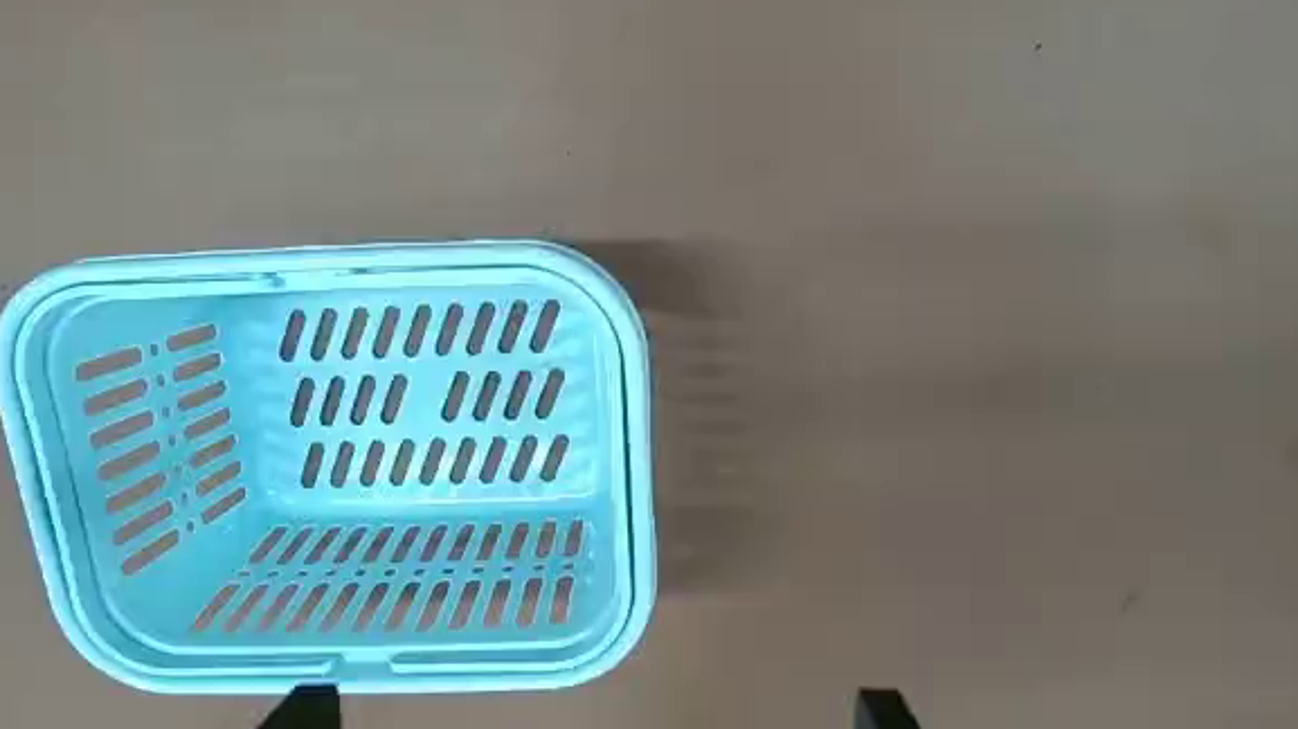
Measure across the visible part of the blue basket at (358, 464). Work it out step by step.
Physical size ≈ 32.2 cm
Opposite edges: (19, 480), (649, 461)
Apparent size = √((649 - 19)² + (480 - 461)²) = 630 px
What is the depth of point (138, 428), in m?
0.520
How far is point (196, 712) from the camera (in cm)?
69.1
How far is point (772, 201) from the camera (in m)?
0.568
